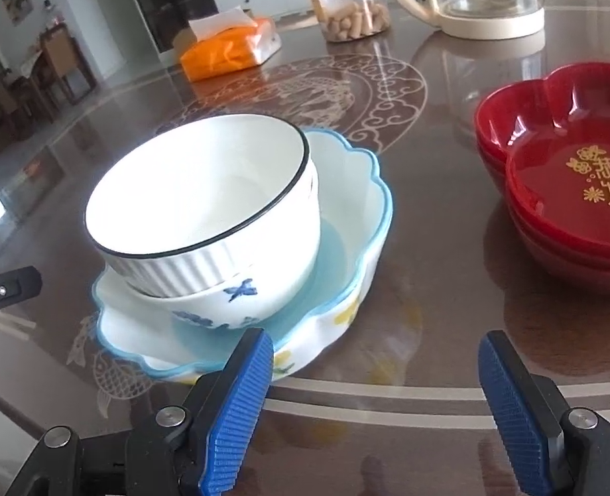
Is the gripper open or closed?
The gripper is open, with a wide gap between its two fingers.
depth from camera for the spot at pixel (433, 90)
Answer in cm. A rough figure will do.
35 cm
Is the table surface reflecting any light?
Yes, the glossy tabletop shows reflections of the things around it.
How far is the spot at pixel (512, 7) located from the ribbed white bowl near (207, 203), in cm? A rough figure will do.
43 cm
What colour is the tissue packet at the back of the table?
Mostly orange
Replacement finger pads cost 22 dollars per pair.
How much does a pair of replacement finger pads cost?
22 dollars
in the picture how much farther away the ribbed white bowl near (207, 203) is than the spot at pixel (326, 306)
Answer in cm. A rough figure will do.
7 cm
